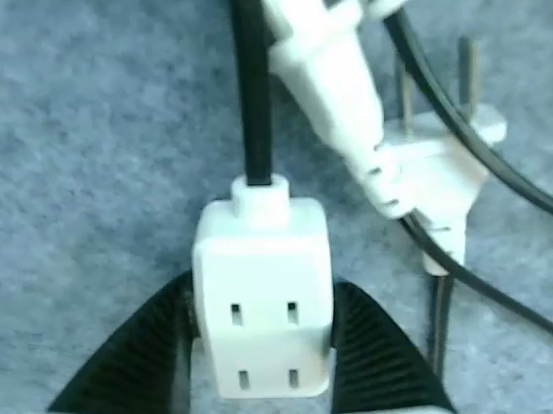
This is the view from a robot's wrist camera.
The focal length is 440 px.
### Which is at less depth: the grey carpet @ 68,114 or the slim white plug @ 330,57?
The slim white plug

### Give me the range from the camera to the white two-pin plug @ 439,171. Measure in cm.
9.2 cm

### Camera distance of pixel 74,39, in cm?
8.7 cm

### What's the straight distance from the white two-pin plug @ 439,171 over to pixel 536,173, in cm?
2.5 cm

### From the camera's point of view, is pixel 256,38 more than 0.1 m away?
No

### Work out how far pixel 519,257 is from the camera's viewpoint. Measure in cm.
11.2 cm

